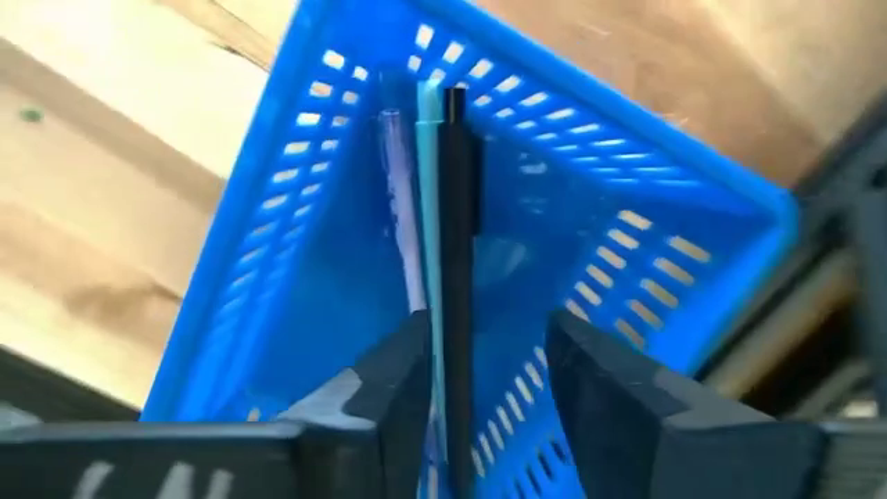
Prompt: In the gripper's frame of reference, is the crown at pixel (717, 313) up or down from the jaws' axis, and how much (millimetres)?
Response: crown not visible

